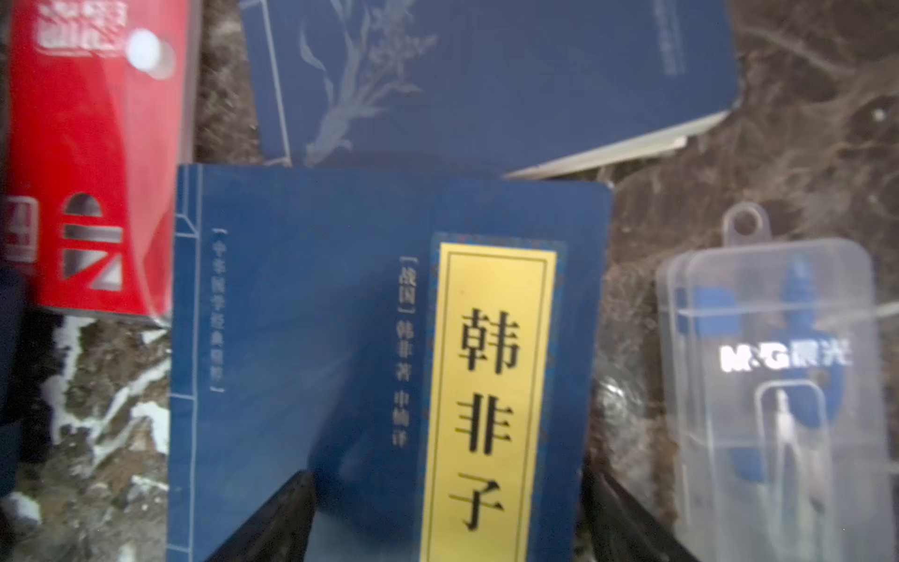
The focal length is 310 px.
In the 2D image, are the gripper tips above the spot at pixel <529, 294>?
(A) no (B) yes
(A) no
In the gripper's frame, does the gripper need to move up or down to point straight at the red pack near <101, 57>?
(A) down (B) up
(B) up
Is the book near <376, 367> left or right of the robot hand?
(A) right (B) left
(B) left
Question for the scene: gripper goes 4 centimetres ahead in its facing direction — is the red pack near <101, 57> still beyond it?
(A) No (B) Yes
(B) Yes
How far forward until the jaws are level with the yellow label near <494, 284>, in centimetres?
0.9 centimetres
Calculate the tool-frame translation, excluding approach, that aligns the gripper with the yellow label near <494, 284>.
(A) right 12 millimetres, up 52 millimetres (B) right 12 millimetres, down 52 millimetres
(A) right 12 millimetres, up 52 millimetres
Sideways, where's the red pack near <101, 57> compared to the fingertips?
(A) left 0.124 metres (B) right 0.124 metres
(A) left 0.124 metres
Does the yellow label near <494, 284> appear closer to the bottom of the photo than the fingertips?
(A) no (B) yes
(A) no
